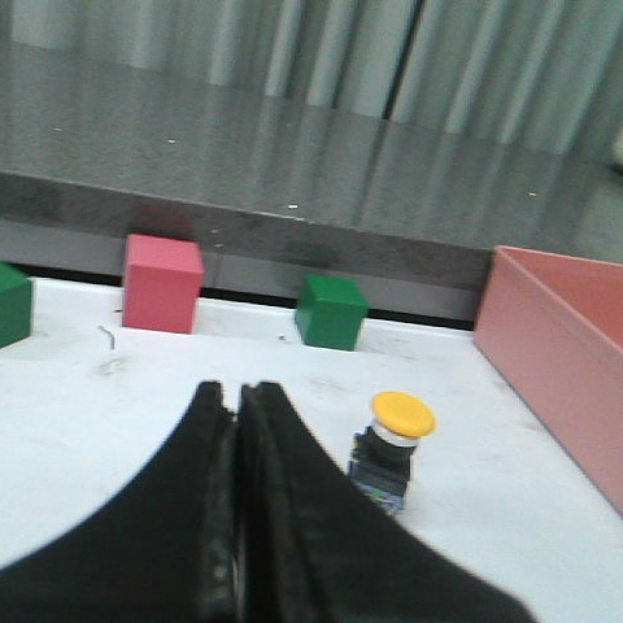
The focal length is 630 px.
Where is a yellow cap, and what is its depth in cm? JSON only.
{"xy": [399, 412], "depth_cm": 37.5}
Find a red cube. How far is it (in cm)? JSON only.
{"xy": [162, 266], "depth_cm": 50.9}
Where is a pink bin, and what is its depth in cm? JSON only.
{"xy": [566, 325], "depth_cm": 51.0}
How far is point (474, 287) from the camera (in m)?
0.645
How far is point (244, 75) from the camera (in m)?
1.175
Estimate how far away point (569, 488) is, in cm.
46.6
